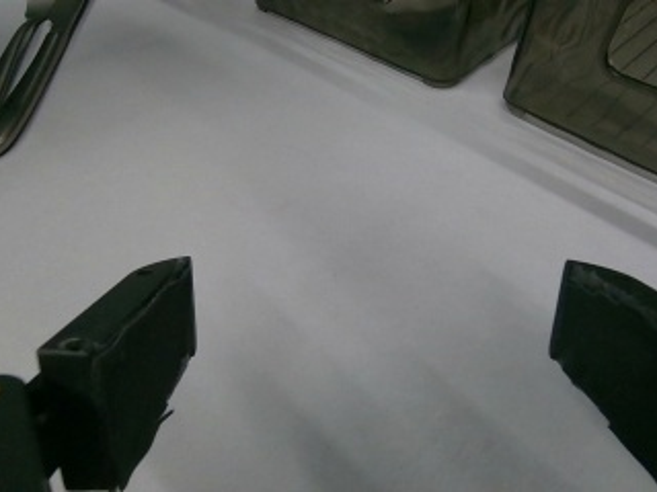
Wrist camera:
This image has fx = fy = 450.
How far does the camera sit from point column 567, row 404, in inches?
4.8
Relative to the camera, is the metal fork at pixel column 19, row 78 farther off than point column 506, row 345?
yes
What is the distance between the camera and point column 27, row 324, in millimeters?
148
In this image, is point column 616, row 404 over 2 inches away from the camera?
yes
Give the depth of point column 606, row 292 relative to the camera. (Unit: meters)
0.076
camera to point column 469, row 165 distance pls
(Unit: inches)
7.1
